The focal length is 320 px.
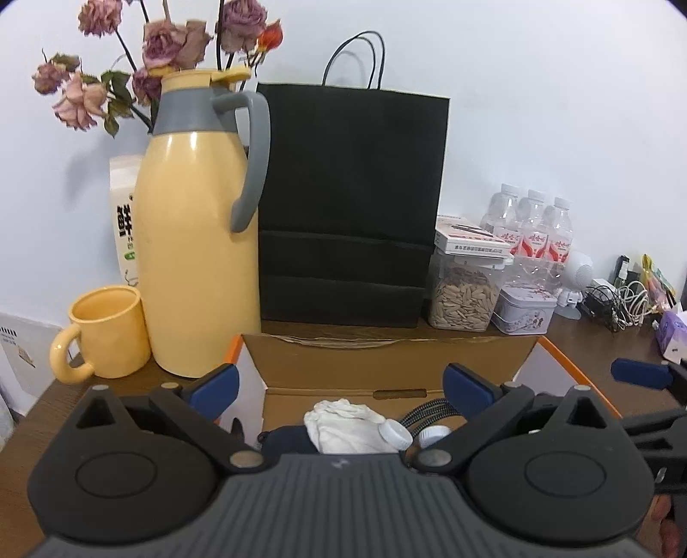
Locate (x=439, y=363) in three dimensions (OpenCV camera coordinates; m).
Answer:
(0.100, 0.078, 0.311)

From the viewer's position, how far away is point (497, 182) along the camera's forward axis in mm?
504

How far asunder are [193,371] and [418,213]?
333 mm

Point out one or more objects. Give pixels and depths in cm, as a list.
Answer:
- white milk carton (125, 219): 32.7 cm

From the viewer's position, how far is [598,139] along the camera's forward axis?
0.461 meters

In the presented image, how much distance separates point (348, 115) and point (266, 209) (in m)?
0.163

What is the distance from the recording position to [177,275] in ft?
0.895

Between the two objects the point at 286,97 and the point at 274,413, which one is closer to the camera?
the point at 274,413

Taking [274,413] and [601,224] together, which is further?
[601,224]

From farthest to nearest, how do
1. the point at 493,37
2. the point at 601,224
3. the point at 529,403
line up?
the point at 601,224
the point at 493,37
the point at 529,403

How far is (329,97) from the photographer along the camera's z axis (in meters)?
0.359

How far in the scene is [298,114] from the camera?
1.200ft

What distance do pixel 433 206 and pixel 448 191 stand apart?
143mm

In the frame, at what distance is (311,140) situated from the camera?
378 millimetres

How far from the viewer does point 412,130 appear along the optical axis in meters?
0.364

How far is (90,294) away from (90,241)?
1.000 ft

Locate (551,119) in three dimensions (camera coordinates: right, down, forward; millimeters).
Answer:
(398, -317, 452)

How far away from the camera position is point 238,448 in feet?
0.204
